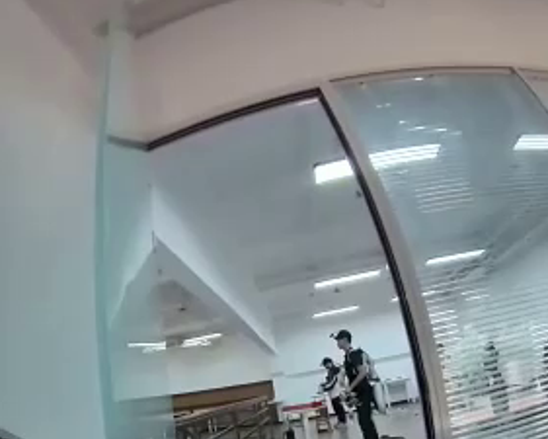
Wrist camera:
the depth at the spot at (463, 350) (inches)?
33.3
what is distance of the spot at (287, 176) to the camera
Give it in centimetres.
308.7
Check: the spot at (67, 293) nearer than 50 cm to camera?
no
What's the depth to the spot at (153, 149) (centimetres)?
143.2
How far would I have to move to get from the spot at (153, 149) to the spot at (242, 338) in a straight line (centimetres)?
309.5
